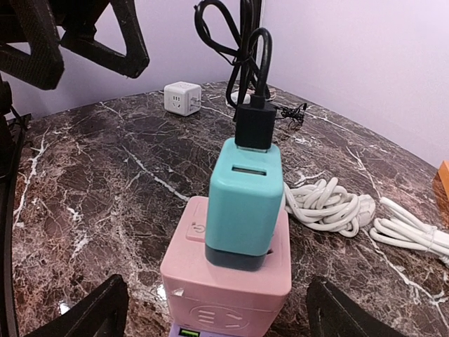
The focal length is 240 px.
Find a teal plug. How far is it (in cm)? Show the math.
Pixel: (247, 180)
Opposite edges: (209, 199), (278, 210)
Apparent size = √((278 - 209)² + (210 - 199)²) = 70 px
True size ≈ 2.5 cm
Distance from the camera = focal length · true size / apparent size = 240 · 2.5 / 70 = 8.6 cm
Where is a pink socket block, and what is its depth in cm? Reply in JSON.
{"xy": [219, 300], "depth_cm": 9.8}
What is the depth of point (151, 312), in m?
0.16
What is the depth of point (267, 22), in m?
0.69
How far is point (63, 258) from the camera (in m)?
0.18
